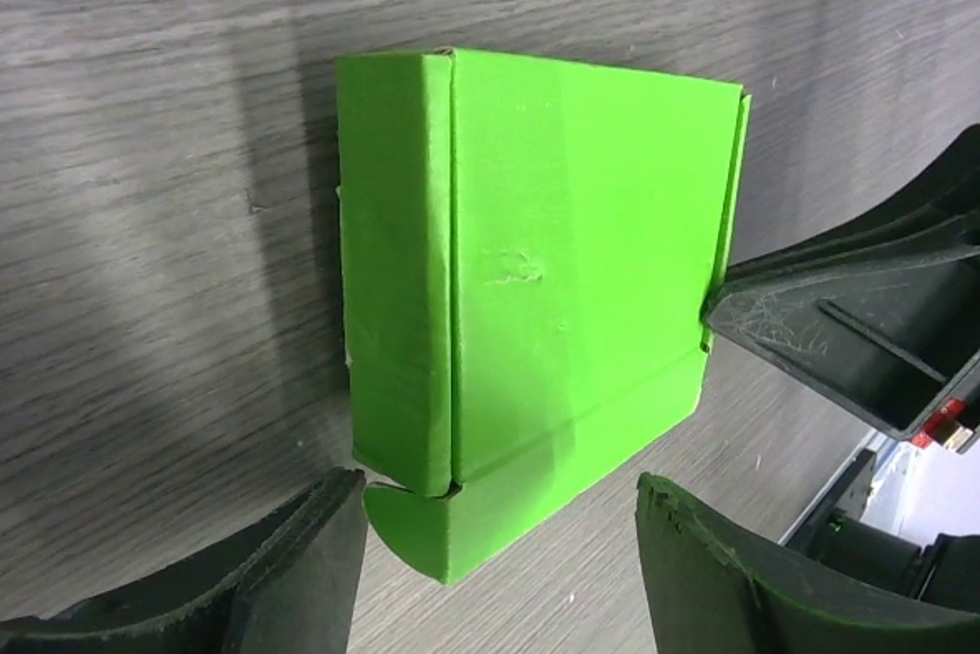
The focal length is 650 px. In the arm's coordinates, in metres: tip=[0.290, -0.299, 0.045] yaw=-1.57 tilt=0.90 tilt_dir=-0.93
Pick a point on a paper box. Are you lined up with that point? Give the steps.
Paper box: pixel (538, 206)
Spot straight below the gripper: (497, 481)
Offset right in the image ≈ 0.009 m
Offset up in the image ≈ 0.060 m
Image right, in the arm's axes = (cos(yaw), sin(yaw)) = (cos(-1.57), sin(-1.57)) = (0.001, -1.000)
Image up, in the arm's axes = (-sin(yaw), cos(yaw)) = (1.000, 0.001)
Move = offset right * image right + offset up * image up = 0.009 * (0.001, -1.000) + 0.060 * (1.000, 0.001) = (0.060, -0.009) m
Goal = tip + move = (0.290, -0.299) + (0.060, -0.009) = (0.350, -0.308) m
Distance to move = sqrt(0.060^2 + (-0.009)^2) = 0.061 m
Lined up (within 0.02 m)? 0.061 >= 0.02, so no
